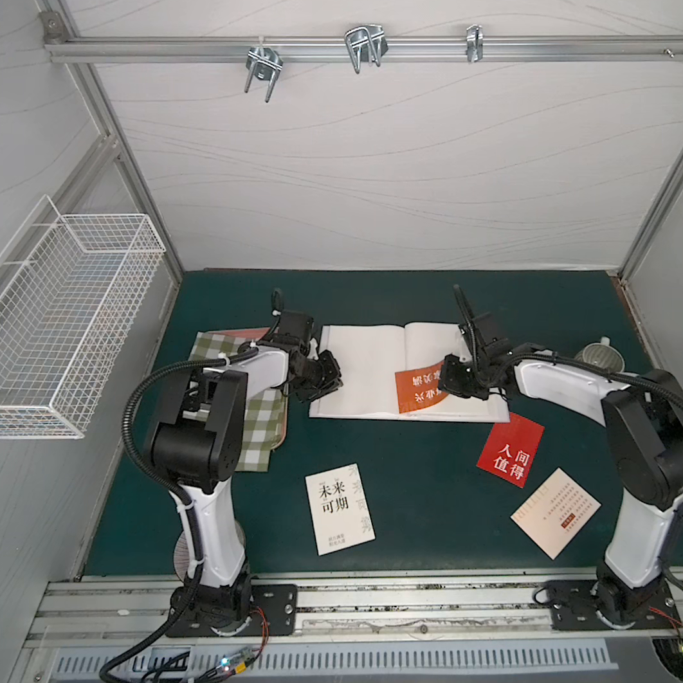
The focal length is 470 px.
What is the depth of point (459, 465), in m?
0.91
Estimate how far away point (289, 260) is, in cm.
123.2
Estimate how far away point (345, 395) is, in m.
1.00
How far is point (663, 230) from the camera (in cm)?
112.1
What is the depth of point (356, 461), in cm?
91.6
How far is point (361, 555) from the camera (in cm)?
80.8
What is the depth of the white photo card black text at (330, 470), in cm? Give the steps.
True size ≈ 10.1 cm
Endpoints: (304, 477), (356, 463)
Size in the image = √((356 - 304)² + (477 - 463)²) = 54 px
Depth = focal length · true size / size in the image = 470 · 10.1 / 54 = 87.9 cm
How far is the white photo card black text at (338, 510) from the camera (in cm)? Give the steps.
True size ≈ 13.9 cm
Endpoints: (328, 471), (347, 548)
Size in the image = √((347 - 328)² + (548 - 471)²) = 79 px
Depth = focal length · true size / size in the image = 470 · 13.9 / 79 = 82.7 cm
